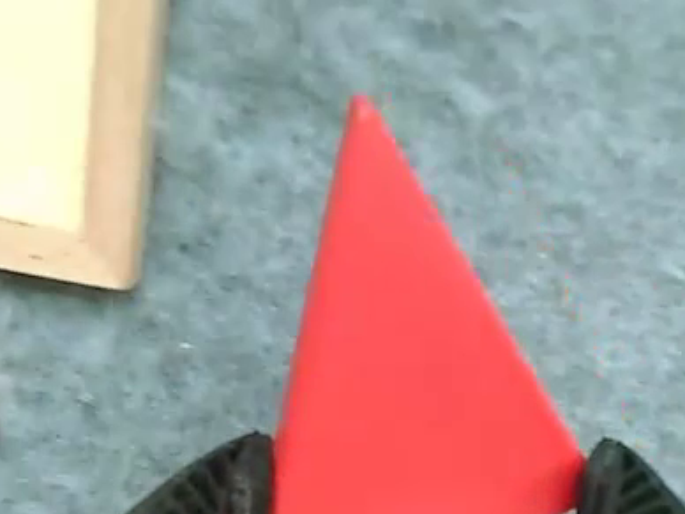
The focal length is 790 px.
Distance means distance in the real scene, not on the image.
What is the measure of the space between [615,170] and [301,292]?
0.205 feet

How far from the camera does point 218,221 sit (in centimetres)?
15.0

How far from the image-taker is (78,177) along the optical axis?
0.481ft

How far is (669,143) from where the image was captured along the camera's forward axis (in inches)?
5.73

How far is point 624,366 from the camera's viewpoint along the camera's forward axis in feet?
0.504

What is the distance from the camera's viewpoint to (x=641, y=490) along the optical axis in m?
0.104

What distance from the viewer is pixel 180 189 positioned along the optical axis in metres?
0.149

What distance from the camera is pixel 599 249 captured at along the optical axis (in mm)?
149

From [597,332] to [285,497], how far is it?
0.073 m

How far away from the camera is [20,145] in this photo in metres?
0.146

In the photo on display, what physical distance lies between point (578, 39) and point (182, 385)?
97 mm

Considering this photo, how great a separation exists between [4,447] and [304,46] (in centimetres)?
9.8

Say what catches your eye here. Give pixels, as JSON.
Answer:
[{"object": "red triangle", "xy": [383, 396]}]

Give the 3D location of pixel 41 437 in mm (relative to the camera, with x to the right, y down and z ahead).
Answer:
(-60, 36, 158)

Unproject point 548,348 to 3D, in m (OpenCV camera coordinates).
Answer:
(0.040, 0.018, 0.153)
